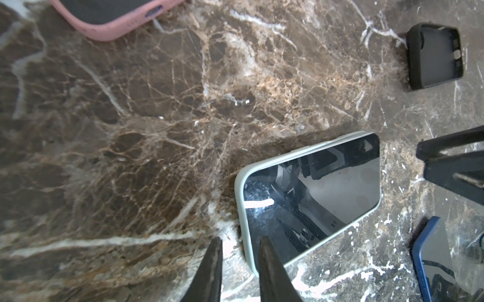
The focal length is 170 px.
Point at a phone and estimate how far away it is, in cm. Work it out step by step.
Position in the image: (306, 192)
Edges: (296, 149), (326, 242)
Span in the image = sqrt((326 - 296)**2 + (242 - 149)**2) = 98 px
Real span ~ 7.7 cm
Depth = focal length * real span / span in the image = 170 * 7.7 / 98 = 13.4 cm
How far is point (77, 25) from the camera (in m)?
0.079
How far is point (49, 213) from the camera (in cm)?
8.0
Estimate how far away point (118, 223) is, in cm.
9.1
